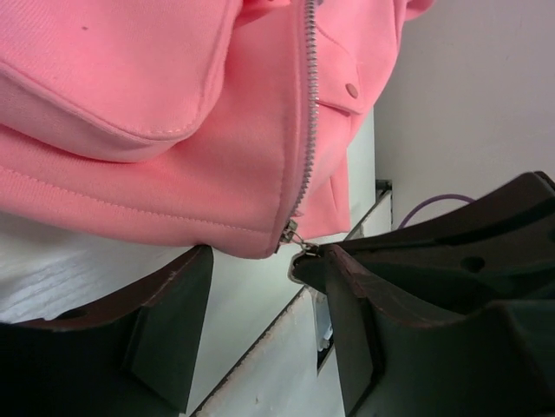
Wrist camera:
What's the depth of the surface at <468, 28> in this frame, in mm? Return JSON. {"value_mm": 562}
The hem near <173, 221> — depth, in mm? Return JSON. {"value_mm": 131}
Tell me which of the surface at <396, 217> and the surface at <270, 120> is more distant from the lens. Return JSON. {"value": "surface at <396, 217>"}
How much distance lies between the hem near <173, 221> and the surface at <468, 28>, point to point, in mm? Return JSON. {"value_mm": 643}
I'm trying to figure out if the surface at <12, 292> or the surface at <138, 313> is closer to the camera. Which? Return JSON. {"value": "surface at <138, 313>"}
how far away is the surface at <85, 215> from the camera in this shot
In mm, please. Return JSON. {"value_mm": 112}
quick q: the surface at <95, 183> under 70 millimeters from the cam? Return JSON. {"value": false}
The surface at <270, 120> and the surface at <95, 183>: distance, in mm? Return JSON. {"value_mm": 67}
